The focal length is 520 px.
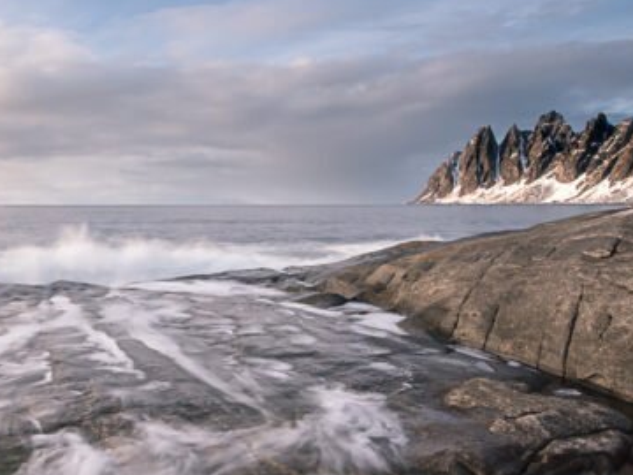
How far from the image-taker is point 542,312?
10.9 metres

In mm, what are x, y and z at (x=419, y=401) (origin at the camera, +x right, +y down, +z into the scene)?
(1465, 2557, 8211)

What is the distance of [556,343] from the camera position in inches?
409

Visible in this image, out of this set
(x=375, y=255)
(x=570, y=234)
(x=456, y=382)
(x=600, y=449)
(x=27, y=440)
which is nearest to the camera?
(x=27, y=440)

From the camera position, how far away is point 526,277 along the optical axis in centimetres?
1183

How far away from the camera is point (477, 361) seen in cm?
1066

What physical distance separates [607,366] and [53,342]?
1058cm

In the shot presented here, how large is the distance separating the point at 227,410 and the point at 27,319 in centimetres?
824

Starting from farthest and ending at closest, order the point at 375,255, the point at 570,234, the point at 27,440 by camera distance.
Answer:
1. the point at 375,255
2. the point at 570,234
3. the point at 27,440

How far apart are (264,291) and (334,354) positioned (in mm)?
8462

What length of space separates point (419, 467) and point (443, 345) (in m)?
5.61

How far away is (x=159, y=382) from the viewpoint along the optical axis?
843cm

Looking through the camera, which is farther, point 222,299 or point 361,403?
point 222,299

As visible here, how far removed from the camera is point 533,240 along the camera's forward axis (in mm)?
12956

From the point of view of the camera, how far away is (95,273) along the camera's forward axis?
25.1 meters

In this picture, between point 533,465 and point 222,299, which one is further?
point 222,299

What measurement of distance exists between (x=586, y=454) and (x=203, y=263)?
83.0 ft

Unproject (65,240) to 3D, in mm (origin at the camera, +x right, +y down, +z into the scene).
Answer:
(-20839, 314, 39512)

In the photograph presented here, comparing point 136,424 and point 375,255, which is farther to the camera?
point 375,255

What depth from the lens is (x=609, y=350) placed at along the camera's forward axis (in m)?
9.63

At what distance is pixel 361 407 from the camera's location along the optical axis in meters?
7.95

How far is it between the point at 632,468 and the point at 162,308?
38.6 ft

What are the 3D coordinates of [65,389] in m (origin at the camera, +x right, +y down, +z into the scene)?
(-4.15, 2.54, 7.74)
